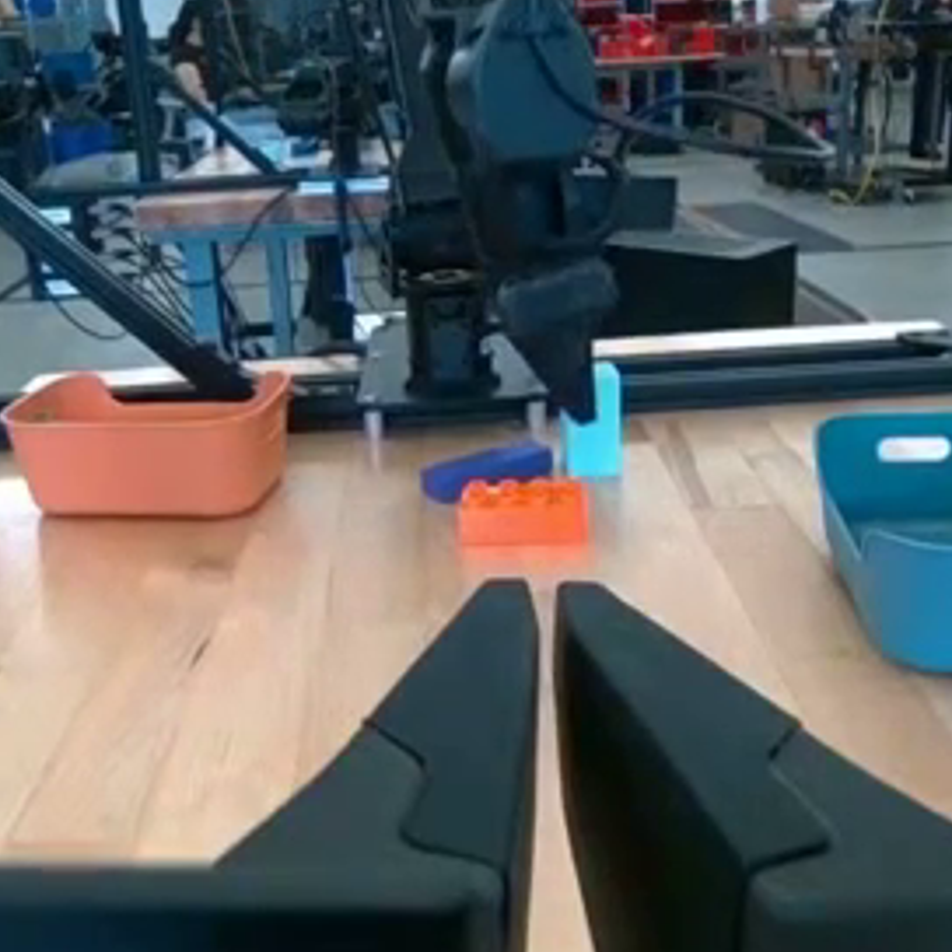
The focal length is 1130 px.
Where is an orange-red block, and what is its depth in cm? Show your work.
Position in the image: (516, 512)
Opposite edges: (460, 512), (589, 512)
Span in the image = 589 - 460 = 129 px
Physical span: about 6.6 cm
Distance from the camera = focal length * physical span / span in the image = 1130 * 6.6 / 129 = 57.8 cm
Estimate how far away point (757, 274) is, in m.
2.569
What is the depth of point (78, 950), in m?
0.033
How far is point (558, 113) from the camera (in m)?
0.537
